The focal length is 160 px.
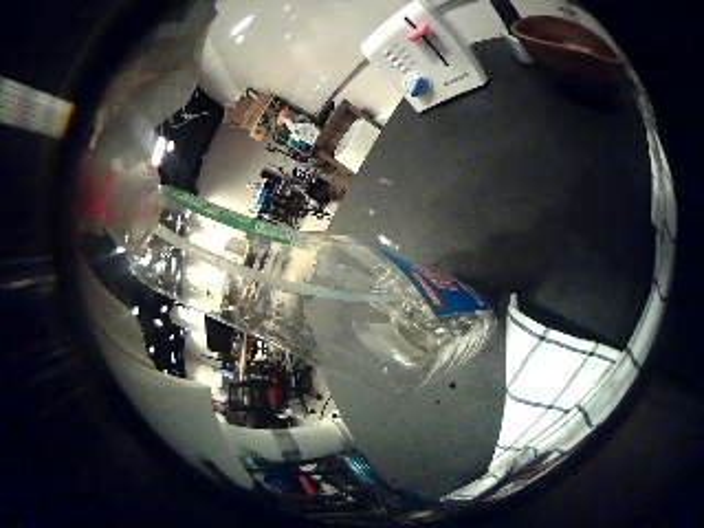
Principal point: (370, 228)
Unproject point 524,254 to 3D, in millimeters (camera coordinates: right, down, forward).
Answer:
(135, 27, 114)

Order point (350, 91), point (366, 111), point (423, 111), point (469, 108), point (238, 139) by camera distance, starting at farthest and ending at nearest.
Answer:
1. point (238, 139)
2. point (366, 111)
3. point (350, 91)
4. point (423, 111)
5. point (469, 108)

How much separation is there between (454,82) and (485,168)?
186mm

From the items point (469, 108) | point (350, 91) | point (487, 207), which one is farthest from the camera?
point (350, 91)

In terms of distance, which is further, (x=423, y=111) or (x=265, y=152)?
(x=265, y=152)

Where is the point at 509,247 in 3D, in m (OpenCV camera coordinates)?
(0.127, 0.022, 0.127)

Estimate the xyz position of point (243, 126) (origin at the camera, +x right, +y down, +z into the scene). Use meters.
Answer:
(-1.427, -1.054, 1.305)

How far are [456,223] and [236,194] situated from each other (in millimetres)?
6277

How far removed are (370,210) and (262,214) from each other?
556.5cm

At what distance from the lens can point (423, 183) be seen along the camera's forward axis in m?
0.243

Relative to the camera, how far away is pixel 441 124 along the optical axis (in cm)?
25.8

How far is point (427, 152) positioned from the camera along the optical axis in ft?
0.851

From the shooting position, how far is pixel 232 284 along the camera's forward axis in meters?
0.046

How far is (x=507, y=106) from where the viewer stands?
162 mm

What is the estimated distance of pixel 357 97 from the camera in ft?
3.087

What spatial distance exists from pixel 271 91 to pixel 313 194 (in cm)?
180.4

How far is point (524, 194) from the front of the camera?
0.128 meters

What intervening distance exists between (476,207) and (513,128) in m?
0.124

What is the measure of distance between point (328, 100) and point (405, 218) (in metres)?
1.387

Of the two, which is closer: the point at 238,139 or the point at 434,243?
the point at 434,243

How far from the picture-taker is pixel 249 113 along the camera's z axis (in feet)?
4.210

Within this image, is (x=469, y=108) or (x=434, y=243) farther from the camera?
(x=469, y=108)

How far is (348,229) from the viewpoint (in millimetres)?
362
